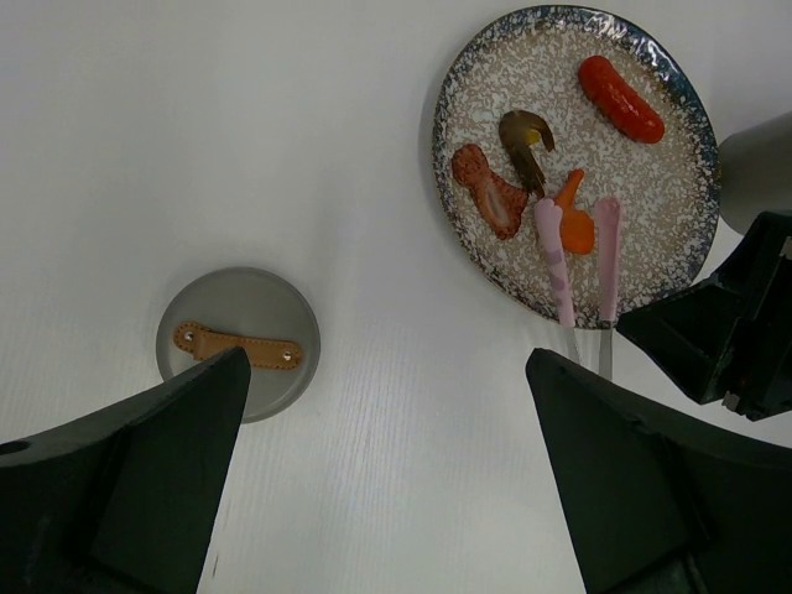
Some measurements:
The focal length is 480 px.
Gripper needs to go left or right to reach the red sausage at column 631, row 114?
right

What advance is still needed to bring the fingertips level with the grey disc at column 243, row 302, in millimeters?
about 126 mm

Measure how far the plate at column 521, row 62 is from the gripper's fingertips. Answer in millimeters.
about 351 mm

What lateral offset do the fingertips have to make up to be aligned with the grey disc at column 243, row 302, in millimeters?
left 103 mm

From the tips of the fingers, how far forward along the approach axis is the red sausage at column 631, row 114, in millimeters?
about 297 mm

